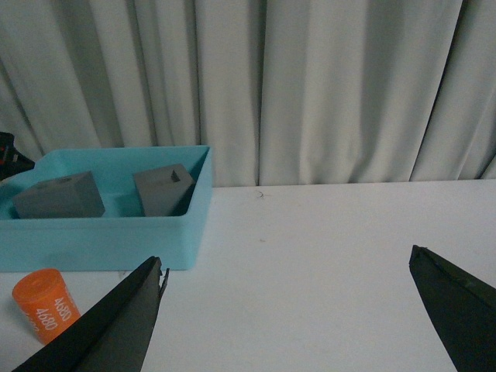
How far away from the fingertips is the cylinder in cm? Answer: 32.6
